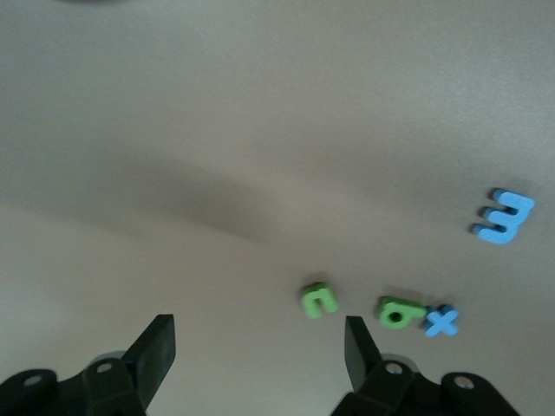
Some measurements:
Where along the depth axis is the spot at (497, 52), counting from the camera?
Depth: 19.4cm.
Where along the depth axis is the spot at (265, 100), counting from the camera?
Depth: 21.1cm.
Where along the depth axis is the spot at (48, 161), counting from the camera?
Depth: 23.4cm.
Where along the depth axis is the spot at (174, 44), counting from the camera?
Depth: 20.1cm.
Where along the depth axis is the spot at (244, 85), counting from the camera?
Depth: 20.8cm.
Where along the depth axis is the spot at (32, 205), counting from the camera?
Depth: 24.9cm.
